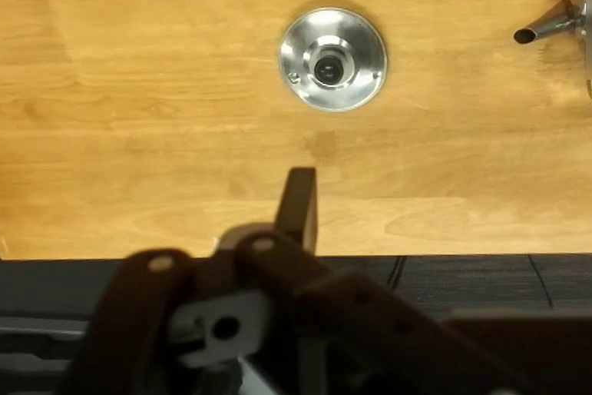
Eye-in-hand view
More than 60 mm wide: is that true of the silver lid?
[A] No
[B] Yes
B
Let me know the depth of the silver lid.
[A] 231 mm
[B] 333 mm
[C] 160 mm
[D] 480 mm
D
